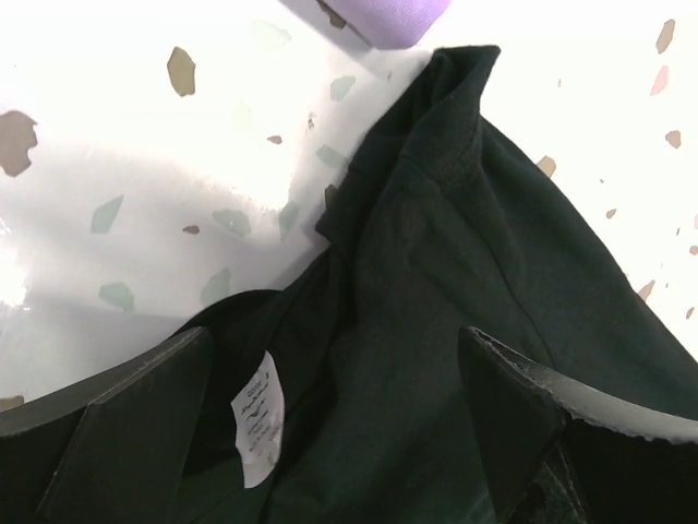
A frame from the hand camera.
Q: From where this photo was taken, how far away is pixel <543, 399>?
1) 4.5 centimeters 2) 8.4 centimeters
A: 2) 8.4 centimeters
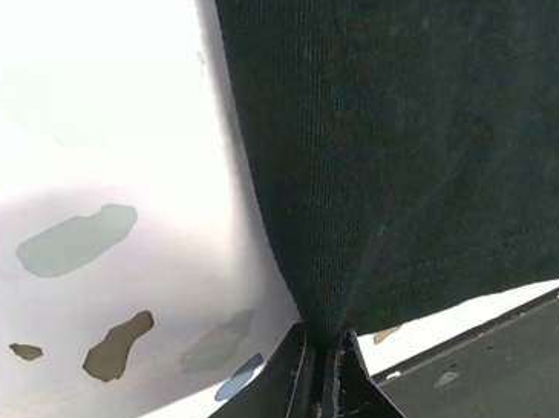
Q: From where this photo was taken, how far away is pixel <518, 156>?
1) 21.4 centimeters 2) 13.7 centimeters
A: 2) 13.7 centimeters
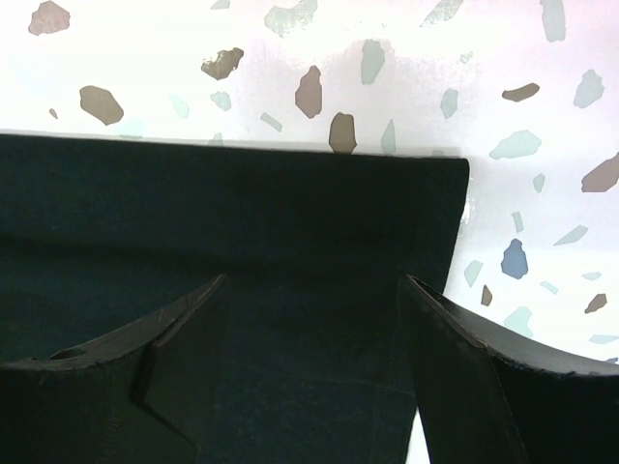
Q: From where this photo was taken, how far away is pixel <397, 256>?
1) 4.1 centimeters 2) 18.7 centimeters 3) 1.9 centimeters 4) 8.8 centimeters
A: 2) 18.7 centimeters
